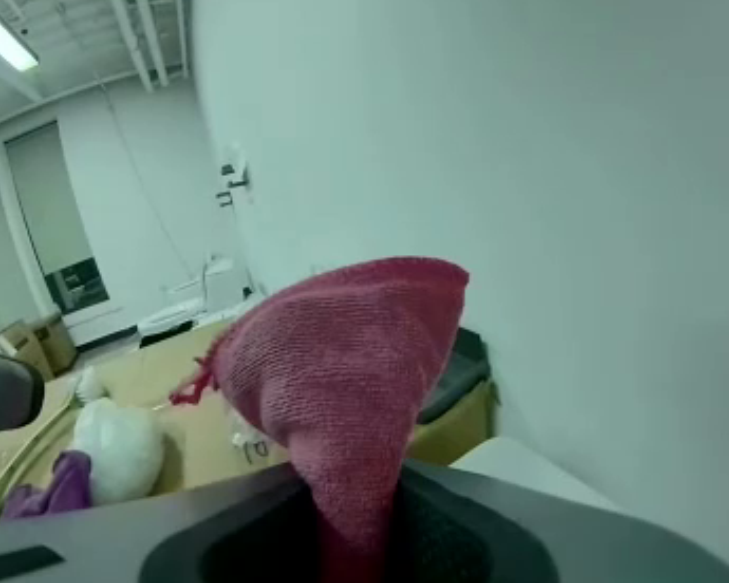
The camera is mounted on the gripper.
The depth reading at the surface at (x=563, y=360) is twenty-three centimetres.
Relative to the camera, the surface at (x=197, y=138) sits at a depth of two hundred ninety-three centimetres.
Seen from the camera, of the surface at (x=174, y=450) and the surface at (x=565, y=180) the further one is the surface at (x=174, y=450).
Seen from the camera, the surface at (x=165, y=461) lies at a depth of thirty centimetres.
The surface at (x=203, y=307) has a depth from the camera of one hundred eighty-five centimetres.
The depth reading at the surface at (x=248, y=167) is one hundred twenty-eight centimetres.
